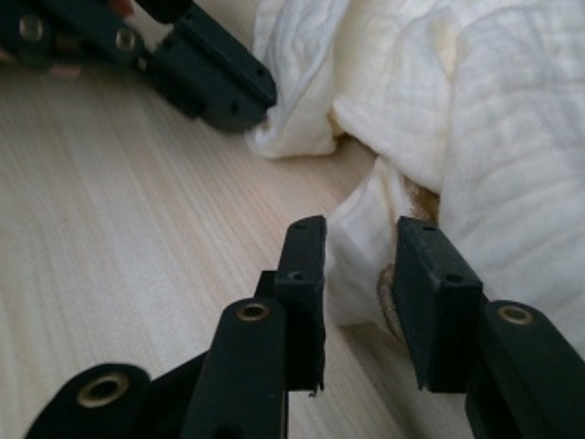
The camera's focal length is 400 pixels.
Q1. At what distance from the camera does the spot at (200,240) appear?
[A] 5.6 inches
[B] 3.5 inches
A1. A

Q2. Identify whichever of the spot at (189,32) and the spot at (426,258) lies farther from the camera.
[A] the spot at (189,32)
[B] the spot at (426,258)
A2. A

Q3. How far does the spot at (231,242) lie from the point of view of this shot?
[A] 3.9 inches
[B] 5.5 inches
A3. B

Q4. Find the depth of the spot at (223,300).
[A] 5.1 inches
[B] 2.9 inches
[C] 1.7 inches
A4. A

Q5. Tell me the distance from the viewpoint to the spot at (64,260).
[A] 12.6 inches
[B] 5.9 inches
A5. B

